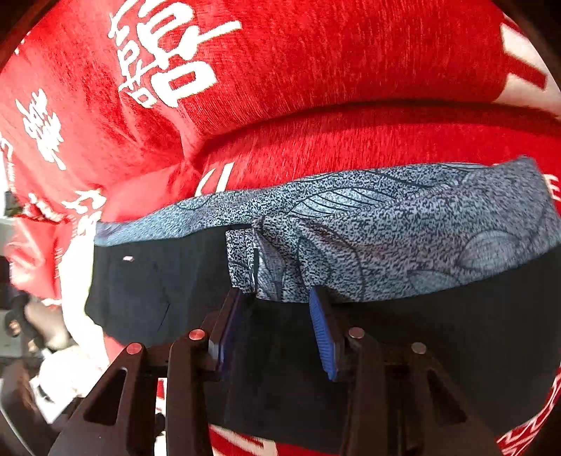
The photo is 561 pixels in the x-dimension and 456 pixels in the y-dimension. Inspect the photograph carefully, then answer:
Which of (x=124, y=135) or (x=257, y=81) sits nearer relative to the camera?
(x=257, y=81)

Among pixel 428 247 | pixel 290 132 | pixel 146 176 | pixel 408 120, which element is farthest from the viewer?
pixel 146 176

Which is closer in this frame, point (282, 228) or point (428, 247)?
point (428, 247)

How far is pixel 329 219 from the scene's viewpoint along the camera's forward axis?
12.9 centimetres

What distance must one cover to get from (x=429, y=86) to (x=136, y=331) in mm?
382

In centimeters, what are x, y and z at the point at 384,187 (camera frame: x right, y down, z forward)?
(6.5, -3.1, 11.6)

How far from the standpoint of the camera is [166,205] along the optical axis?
0.273m

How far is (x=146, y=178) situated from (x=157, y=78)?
21.0 cm

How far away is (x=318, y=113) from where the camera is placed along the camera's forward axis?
172 mm

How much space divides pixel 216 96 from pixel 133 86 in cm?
10.5

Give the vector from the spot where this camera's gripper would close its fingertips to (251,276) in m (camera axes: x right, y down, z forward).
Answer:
(-0.017, -0.011, 0.015)

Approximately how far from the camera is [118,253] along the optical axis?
9.81 inches

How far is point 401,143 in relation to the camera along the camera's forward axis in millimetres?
134

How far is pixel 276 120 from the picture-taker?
193 mm

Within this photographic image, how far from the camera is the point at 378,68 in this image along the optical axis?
0.345ft

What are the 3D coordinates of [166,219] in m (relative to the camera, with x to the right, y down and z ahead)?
(-0.119, -0.022, 0.212)

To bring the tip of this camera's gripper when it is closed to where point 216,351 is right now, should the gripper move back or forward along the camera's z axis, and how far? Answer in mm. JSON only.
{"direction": "back", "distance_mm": 59}

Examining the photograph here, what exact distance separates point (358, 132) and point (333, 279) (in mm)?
120

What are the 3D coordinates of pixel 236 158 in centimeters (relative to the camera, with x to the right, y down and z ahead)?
(-4.3, -8.7, 21.9)

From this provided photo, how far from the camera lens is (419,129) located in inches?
5.01

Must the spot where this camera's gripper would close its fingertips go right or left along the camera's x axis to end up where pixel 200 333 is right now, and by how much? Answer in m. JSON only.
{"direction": "left", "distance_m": 0.032}

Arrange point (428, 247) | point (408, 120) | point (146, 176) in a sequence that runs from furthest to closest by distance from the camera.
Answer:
point (146, 176) > point (408, 120) > point (428, 247)

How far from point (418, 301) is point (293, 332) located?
0.257 feet

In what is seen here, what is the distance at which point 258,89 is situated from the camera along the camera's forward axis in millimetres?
144

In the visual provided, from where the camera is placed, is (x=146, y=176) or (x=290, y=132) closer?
(x=290, y=132)

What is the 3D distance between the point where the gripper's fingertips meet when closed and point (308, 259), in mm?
31

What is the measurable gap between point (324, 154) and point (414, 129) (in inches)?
3.20
